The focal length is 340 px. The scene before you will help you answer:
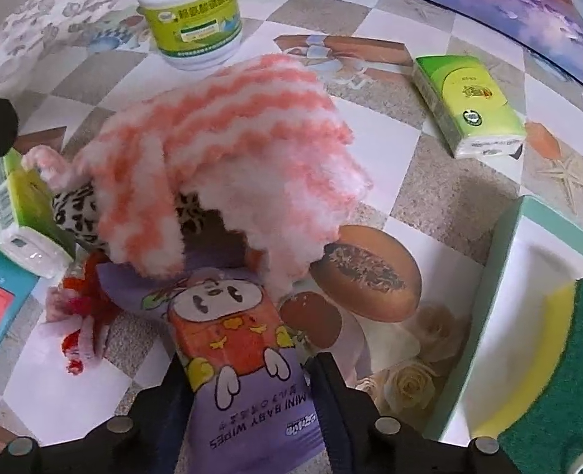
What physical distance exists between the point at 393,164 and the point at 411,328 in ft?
0.272

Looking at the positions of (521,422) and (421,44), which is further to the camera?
(421,44)

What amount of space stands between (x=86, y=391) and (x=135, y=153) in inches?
4.37

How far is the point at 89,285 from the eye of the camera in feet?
0.422

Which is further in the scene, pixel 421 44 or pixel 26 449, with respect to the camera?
pixel 421 44

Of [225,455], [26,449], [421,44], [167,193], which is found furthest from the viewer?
[421,44]

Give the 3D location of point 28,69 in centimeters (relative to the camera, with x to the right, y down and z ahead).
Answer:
(-25.1, -17.8, 23.8)

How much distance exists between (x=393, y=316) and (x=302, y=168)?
7.2 centimetres

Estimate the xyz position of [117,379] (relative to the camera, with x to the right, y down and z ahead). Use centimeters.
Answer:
(-7.7, 6.4, 13.0)

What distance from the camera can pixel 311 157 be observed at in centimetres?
13.1

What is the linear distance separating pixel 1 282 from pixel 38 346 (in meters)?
0.040

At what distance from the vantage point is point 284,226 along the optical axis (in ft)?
0.412

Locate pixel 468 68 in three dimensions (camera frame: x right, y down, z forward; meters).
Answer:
(0.108, -0.102, 0.170)

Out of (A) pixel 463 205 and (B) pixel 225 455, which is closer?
(B) pixel 225 455

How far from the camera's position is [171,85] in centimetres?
20.2

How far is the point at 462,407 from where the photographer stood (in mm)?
120

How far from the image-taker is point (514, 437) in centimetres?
9.0

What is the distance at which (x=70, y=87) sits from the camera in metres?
0.213

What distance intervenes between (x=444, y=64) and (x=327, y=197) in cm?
12.2

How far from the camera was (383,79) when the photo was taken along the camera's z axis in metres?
0.197

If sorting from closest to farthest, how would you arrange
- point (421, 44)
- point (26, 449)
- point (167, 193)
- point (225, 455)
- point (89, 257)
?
point (26, 449) → point (225, 455) → point (167, 193) → point (89, 257) → point (421, 44)

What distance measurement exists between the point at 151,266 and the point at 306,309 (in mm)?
68

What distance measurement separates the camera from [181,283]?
0.116 m
